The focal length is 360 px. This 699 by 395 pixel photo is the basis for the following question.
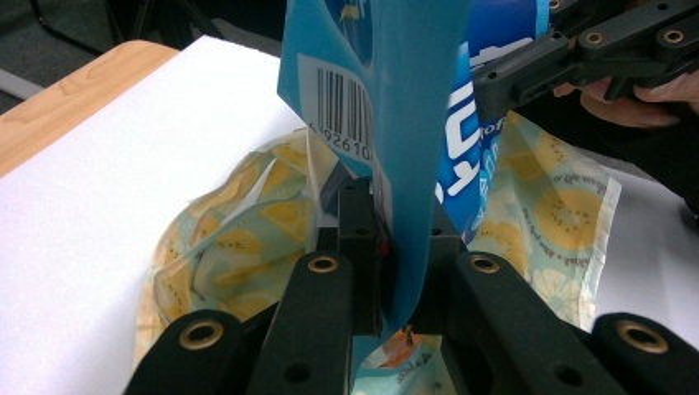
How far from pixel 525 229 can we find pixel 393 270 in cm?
16.8

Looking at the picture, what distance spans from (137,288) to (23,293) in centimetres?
6.2

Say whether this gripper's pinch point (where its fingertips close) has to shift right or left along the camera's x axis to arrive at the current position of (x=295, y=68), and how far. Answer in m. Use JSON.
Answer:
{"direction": "left", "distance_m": 0.029}

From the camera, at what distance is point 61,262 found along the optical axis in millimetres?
221

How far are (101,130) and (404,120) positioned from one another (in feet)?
1.045

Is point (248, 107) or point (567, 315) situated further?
point (248, 107)

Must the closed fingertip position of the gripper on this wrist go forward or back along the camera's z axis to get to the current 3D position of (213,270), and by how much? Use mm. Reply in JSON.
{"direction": "forward", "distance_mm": 70}

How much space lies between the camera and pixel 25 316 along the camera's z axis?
0.200 metres

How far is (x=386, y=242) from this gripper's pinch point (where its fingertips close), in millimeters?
30

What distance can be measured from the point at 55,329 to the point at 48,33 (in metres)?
1.779

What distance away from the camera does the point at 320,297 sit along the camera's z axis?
64mm

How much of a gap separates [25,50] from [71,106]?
1.489 m

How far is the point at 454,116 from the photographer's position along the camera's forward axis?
0.129 metres

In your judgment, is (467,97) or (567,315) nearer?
(467,97)

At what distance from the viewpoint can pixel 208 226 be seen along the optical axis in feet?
0.676

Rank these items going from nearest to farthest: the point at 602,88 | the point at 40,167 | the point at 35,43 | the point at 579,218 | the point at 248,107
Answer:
1. the point at 602,88
2. the point at 579,218
3. the point at 40,167
4. the point at 248,107
5. the point at 35,43

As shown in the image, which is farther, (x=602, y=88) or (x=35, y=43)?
(x=35, y=43)

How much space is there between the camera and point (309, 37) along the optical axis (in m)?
0.108

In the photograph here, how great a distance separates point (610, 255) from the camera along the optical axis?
26.6 cm

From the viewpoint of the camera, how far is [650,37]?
124mm

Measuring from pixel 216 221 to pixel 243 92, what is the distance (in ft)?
0.578

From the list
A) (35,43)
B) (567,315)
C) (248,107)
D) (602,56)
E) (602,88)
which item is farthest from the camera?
(35,43)

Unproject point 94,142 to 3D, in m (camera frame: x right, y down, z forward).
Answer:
(-0.204, -0.044, 0.284)

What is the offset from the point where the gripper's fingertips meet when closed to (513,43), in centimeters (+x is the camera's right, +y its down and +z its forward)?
(5.2, -6.6, 2.1)

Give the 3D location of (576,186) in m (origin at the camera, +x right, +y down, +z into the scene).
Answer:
(0.135, -0.007, 0.213)

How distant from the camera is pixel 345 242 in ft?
0.261

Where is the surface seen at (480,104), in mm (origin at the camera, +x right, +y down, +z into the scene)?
(50, -36, 136)
